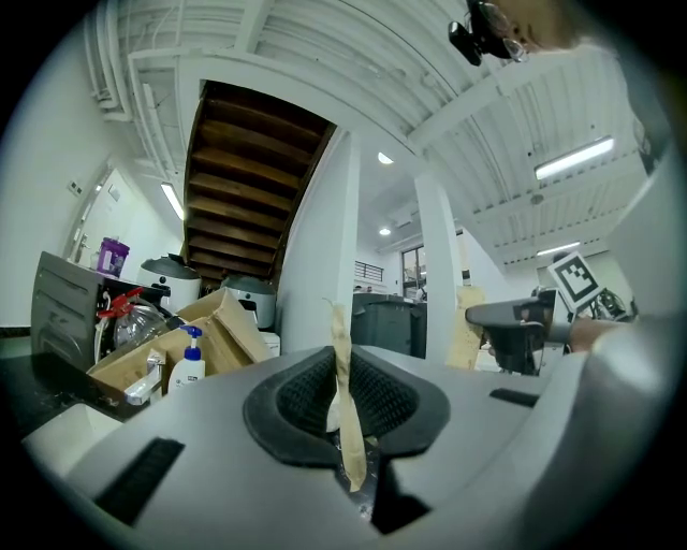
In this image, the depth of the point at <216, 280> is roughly 1.98 metres.
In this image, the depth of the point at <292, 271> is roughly 1.78 metres.
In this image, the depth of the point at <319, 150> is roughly 1.33 metres.
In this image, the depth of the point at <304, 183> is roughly 1.52 metres.
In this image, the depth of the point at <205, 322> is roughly 0.29 metres.
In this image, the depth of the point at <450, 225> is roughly 1.25 metres.
